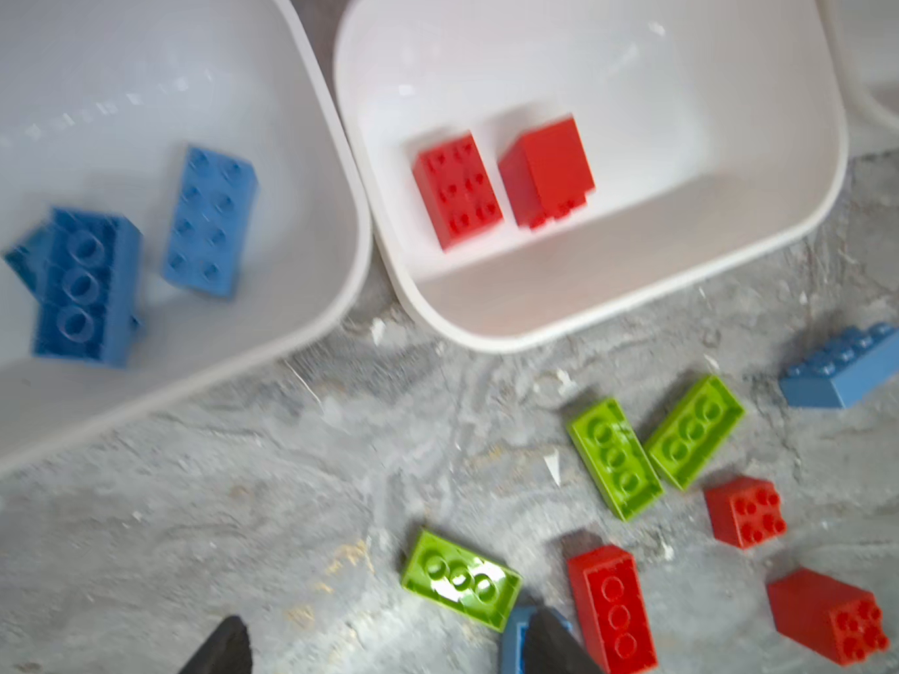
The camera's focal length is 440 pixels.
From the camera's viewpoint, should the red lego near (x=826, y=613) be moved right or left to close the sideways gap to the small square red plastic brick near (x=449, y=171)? Left
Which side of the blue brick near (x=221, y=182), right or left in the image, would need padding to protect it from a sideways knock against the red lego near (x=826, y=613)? Right
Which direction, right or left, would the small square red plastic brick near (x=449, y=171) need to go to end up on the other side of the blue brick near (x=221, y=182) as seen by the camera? Left
